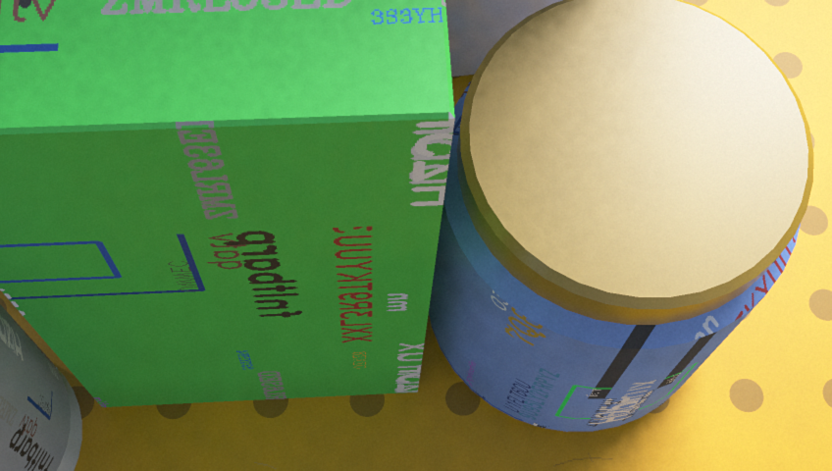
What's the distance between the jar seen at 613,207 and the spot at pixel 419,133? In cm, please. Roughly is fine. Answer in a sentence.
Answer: Measured in 3D, the distance from the jar seen at 613,207 to the spot at pixel 419,133 is 8 cm.
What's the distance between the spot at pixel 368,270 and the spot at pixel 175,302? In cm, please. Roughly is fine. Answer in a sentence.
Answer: Measured in 3D, the distance from the spot at pixel 368,270 to the spot at pixel 175,302 is 5 cm.
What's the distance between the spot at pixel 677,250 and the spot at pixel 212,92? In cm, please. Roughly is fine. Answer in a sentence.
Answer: Measured in 3D, the distance from the spot at pixel 677,250 to the spot at pixel 212,92 is 12 cm.
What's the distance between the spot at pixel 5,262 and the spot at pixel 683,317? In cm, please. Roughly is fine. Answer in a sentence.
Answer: Measured in 3D, the distance from the spot at pixel 5,262 to the spot at pixel 683,317 is 15 cm.
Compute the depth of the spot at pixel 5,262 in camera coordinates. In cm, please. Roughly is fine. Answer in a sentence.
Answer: In this image, the depth of the spot at pixel 5,262 is roughly 24 cm.
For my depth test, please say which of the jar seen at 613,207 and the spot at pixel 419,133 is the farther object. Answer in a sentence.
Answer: When the jar seen at 613,207 and the spot at pixel 419,133 are compared by camera distance, the farther is the jar seen at 613,207.
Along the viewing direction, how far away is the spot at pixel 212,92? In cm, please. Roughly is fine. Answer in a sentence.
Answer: From where the picture was taken, the spot at pixel 212,92 is about 19 cm away.
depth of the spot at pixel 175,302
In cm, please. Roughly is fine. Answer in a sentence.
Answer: The camera is separated from the spot at pixel 175,302 by 27 cm.
